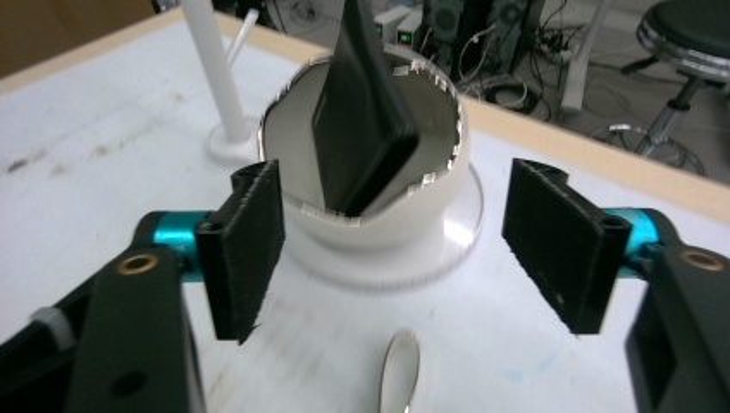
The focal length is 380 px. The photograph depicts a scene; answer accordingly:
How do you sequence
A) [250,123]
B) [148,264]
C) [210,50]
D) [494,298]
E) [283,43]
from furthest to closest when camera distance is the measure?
1. [283,43]
2. [250,123]
3. [210,50]
4. [494,298]
5. [148,264]

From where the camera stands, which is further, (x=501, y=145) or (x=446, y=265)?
(x=501, y=145)

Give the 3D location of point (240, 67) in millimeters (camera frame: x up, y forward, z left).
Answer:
(166, 449, 149)

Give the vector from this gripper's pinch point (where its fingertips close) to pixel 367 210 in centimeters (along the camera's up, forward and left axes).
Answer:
(0.4, 10.4, 0.7)

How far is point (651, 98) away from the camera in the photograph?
4.953 ft

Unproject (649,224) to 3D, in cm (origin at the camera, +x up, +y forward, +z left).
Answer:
(-0.4, 8.3, -6.4)

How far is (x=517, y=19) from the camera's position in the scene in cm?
143.3

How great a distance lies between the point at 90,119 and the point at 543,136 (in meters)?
0.475

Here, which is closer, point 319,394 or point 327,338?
point 319,394

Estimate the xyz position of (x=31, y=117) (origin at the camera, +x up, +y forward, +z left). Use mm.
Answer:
(93, 392, 351)

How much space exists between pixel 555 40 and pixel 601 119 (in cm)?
55.9

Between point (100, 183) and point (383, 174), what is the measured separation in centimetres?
27.8

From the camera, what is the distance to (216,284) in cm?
7.6

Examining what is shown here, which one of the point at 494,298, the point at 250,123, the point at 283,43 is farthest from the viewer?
the point at 283,43

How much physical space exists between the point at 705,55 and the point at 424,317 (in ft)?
2.942

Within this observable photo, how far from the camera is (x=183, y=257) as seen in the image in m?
0.080

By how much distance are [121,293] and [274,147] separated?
19.4 centimetres

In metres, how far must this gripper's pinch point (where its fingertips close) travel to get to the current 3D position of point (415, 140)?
0.070

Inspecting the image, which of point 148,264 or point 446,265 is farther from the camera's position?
point 446,265

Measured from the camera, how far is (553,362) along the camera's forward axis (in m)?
0.226

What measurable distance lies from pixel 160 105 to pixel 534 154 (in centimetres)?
38.6

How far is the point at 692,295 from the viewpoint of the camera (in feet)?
0.197

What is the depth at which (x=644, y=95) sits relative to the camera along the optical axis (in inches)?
60.14

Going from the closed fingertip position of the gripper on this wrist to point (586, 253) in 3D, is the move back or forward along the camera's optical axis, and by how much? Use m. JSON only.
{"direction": "back", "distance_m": 0.034}

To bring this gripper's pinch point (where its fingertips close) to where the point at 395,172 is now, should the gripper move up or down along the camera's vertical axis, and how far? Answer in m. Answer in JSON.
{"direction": "up", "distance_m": 0.023}

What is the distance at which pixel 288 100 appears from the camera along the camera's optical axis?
0.257 m

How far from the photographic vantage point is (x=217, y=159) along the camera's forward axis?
33.7cm
